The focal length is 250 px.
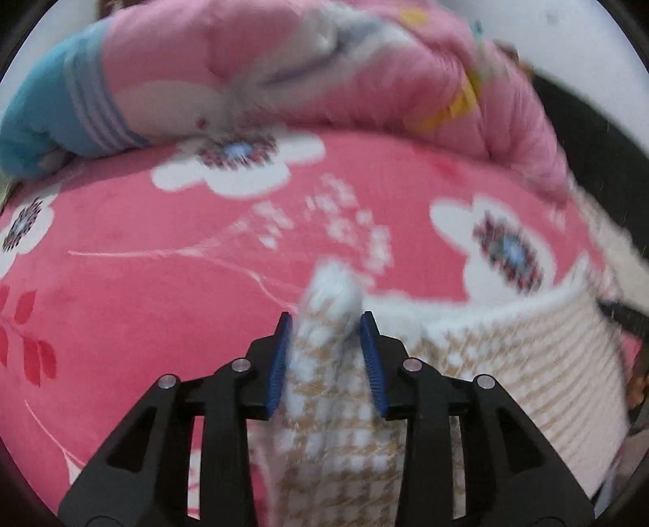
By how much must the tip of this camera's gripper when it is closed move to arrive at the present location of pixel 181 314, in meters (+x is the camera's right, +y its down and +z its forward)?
(-0.108, 0.007, 0.031)

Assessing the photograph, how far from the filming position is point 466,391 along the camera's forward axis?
0.220 ft

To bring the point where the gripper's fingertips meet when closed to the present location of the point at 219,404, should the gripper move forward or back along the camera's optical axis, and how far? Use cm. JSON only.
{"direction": "back", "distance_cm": 7.2}

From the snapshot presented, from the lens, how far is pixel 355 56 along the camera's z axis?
296mm

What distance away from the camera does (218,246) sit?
211 mm

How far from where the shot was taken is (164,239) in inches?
8.21

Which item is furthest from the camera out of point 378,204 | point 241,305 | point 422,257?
point 378,204

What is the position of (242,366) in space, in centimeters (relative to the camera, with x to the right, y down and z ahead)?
(-2.8, 3.6, 7.5)

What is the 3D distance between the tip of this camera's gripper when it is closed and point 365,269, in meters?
0.10

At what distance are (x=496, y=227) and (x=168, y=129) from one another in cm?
52.5

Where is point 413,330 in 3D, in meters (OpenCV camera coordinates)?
(0.054, 0.044, 0.143)

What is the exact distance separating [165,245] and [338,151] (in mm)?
269

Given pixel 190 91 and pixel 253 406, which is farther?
pixel 190 91

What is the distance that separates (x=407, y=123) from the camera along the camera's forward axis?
1.349 ft

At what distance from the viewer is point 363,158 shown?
34.2 centimetres

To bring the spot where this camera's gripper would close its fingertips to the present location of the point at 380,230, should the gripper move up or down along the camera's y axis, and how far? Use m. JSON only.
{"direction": "up", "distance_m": 0.065}

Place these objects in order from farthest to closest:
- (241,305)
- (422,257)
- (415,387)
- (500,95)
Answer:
1. (500,95)
2. (422,257)
3. (241,305)
4. (415,387)

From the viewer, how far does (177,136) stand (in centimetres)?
33.1

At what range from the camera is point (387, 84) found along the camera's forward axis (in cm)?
33.6

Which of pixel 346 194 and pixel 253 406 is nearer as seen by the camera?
pixel 253 406

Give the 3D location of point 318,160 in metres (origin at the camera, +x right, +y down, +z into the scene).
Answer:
(-0.012, -0.135, 0.324)

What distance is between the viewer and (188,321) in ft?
0.52

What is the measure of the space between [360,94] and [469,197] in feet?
0.80

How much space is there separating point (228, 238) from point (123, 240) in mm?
127

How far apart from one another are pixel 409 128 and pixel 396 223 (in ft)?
0.92

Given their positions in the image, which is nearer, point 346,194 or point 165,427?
point 165,427
